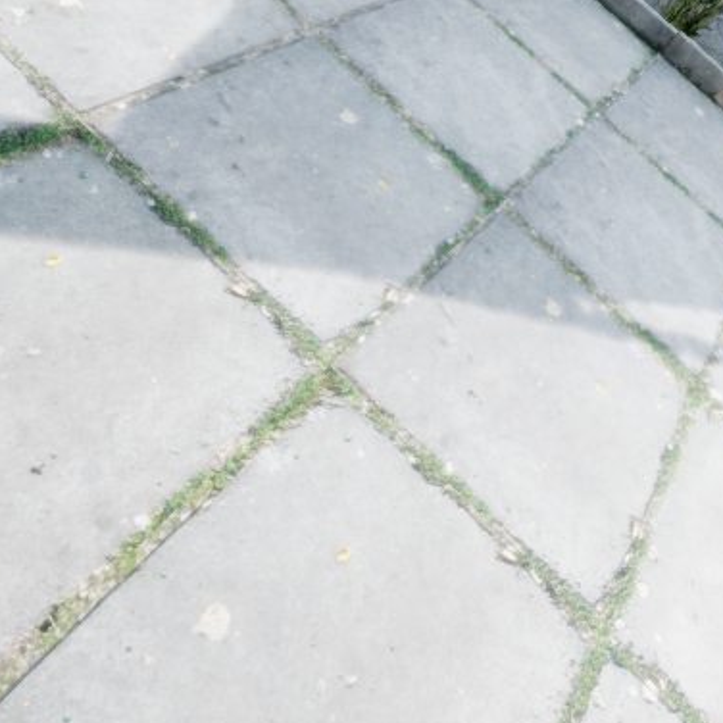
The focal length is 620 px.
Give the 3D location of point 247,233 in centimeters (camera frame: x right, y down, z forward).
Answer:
(-33, -38, 178)

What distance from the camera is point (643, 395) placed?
2073mm

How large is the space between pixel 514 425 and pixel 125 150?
138cm

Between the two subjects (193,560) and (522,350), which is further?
(522,350)

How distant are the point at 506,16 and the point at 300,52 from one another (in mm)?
1292

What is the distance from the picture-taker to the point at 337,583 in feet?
4.90

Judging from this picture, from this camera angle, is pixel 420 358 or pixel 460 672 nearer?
pixel 460 672

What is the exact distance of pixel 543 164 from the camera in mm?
2421

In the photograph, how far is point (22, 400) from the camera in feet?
4.65

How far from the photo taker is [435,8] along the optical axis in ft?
8.64

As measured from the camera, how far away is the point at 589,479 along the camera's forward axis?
72.9 inches

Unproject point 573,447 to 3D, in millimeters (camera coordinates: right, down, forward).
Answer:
(652, 250, 1880)

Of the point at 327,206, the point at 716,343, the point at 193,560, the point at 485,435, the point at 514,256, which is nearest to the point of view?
the point at 193,560

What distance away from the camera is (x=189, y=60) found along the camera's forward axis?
198 centimetres

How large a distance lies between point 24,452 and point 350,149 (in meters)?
1.33

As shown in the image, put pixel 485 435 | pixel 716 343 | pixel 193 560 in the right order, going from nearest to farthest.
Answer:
pixel 193 560 < pixel 485 435 < pixel 716 343

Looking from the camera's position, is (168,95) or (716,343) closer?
(168,95)

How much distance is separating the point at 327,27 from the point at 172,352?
1.52 meters

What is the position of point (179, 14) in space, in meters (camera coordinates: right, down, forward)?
(-0.63, -1.21, 2.05)

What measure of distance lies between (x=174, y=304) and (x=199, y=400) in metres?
0.27

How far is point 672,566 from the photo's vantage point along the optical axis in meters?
1.83

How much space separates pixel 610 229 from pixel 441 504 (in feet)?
4.67

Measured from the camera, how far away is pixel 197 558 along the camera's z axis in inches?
55.7
